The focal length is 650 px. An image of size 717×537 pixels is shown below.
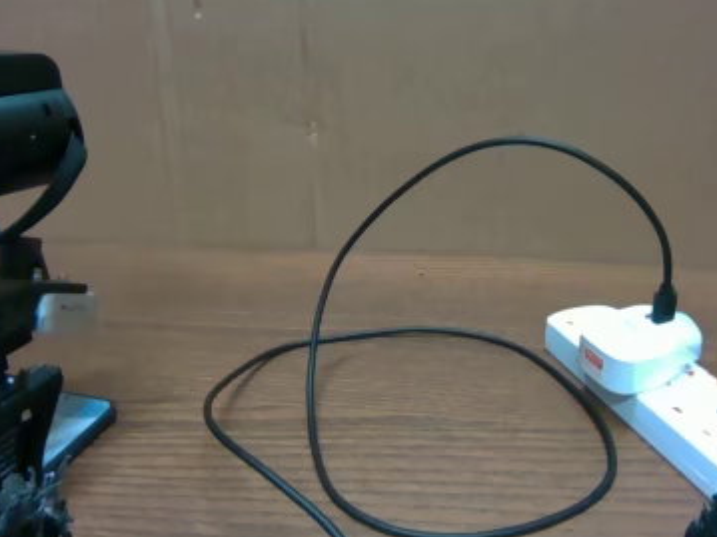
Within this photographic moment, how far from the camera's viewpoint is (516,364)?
1.478ft

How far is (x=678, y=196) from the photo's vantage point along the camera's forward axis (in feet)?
1.85

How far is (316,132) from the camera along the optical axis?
0.61 meters

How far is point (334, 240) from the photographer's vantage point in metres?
0.65

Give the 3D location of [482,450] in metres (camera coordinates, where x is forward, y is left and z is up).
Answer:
(0.372, -0.072, -0.106)

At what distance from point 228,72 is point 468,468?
42.1 cm

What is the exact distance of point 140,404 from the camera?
431 mm

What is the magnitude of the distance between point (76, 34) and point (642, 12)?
50.1cm

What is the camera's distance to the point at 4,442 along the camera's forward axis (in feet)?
1.06

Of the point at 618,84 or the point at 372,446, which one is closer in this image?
the point at 372,446

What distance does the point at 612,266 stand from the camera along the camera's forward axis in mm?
591

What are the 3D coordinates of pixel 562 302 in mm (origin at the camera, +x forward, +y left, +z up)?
(531, -170, -28)

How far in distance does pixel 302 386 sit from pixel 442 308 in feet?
0.48

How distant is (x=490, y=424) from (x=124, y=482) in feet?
0.70

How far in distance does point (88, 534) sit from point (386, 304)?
285mm

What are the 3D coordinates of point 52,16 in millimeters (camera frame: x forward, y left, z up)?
(617, 282, 233)

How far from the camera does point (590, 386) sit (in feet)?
1.32

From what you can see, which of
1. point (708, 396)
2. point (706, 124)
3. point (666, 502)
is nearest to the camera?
point (666, 502)

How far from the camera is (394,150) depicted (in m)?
0.60

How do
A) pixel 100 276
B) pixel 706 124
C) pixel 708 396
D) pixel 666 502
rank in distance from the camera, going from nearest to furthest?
pixel 666 502 → pixel 708 396 → pixel 706 124 → pixel 100 276

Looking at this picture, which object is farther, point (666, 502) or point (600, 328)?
point (600, 328)

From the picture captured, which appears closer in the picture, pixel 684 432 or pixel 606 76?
pixel 684 432

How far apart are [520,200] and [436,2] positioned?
7.39 inches
